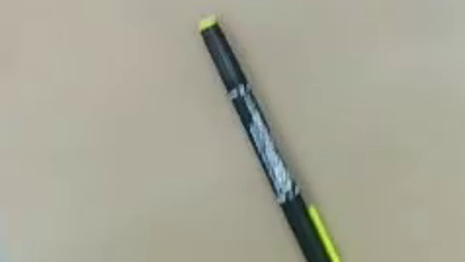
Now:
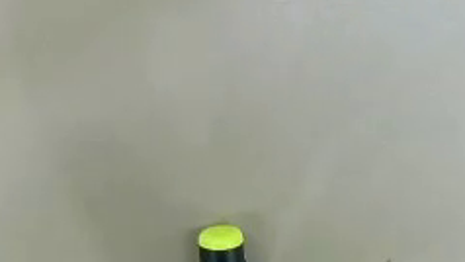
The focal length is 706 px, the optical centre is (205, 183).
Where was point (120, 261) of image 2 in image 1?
[197, 38]
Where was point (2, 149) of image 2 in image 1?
out of view
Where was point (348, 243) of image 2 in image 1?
[301, 16]
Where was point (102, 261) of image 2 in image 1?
[189, 39]
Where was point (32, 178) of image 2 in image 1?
[155, 5]
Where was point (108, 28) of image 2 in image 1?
out of view
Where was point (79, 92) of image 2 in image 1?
out of view
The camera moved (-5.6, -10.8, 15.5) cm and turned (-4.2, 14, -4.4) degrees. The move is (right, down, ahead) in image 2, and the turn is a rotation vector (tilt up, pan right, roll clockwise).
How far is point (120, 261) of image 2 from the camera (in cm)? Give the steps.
Match in image 1: (197, 38)
Lens distortion: small
With the camera's turn undone = (197, 38) rotated by (4.2, -14, 4.4) degrees = (33, -30)
Parallax in y = -30 − 261 = -291 px
Pixels from centre = -30 − 183 = -213 px
Depth = (focal length × move down − pixels from centre × move ahead) / parallax = (706 × (-10.8) − (-213) × 15.5) / (-291) = (-7624.8 − (-3301.5)) / (-291) = -4323.3 / (-291) = 14.9 cm
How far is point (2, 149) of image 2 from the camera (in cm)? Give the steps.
Match in image 1: out of view, so can't triangulate
Depth by eye ≈ 14.1 cm
